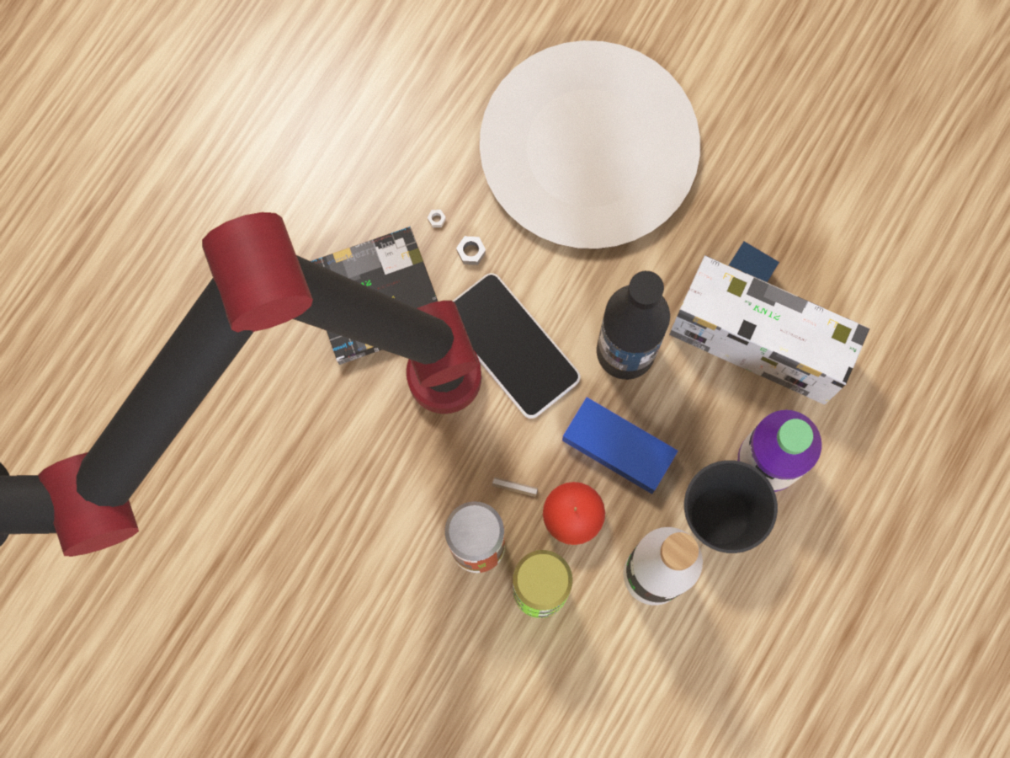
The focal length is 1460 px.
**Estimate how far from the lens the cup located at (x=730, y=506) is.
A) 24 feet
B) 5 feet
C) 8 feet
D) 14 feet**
B

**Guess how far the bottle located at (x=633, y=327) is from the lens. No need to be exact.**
4 feet.

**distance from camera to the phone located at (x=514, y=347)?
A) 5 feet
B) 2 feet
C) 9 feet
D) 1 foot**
A

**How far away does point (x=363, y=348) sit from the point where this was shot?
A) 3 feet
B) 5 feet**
B

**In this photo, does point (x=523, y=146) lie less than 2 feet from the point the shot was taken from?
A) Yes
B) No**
B

